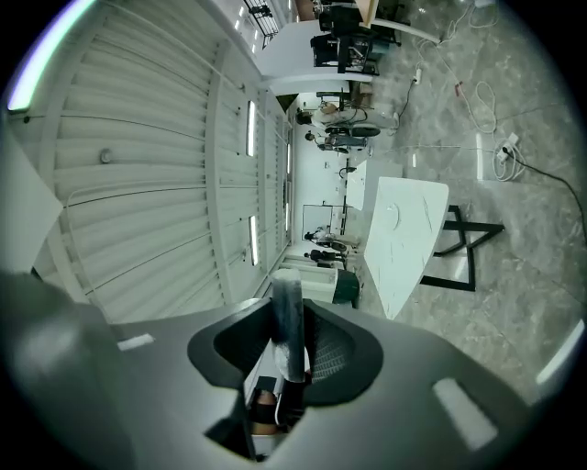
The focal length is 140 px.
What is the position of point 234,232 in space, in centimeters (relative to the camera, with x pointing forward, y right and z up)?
(316.7, -134.9, -1.1)

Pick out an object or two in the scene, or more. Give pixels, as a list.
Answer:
- pale ring (393,216)

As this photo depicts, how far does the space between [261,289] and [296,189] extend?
4.438m

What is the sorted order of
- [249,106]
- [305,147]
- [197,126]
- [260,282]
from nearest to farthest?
[197,126]
[249,106]
[260,282]
[305,147]

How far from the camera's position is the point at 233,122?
250.0cm

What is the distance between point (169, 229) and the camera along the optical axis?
5.154 ft

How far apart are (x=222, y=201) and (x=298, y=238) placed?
4.813 m

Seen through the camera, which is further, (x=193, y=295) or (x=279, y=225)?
(x=279, y=225)

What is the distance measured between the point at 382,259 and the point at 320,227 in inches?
156.46

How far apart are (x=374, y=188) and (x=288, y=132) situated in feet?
17.029

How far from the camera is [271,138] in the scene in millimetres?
4504

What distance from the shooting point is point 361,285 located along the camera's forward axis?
3.489 meters

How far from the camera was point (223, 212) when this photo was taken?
2.710 meters

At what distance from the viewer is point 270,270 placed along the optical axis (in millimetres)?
5365

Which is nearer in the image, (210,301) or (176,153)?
(176,153)

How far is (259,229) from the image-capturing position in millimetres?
4574

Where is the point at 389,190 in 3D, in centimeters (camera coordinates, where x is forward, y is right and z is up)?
(87.9, 72.4, 30.8)

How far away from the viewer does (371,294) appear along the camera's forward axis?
110.55 inches
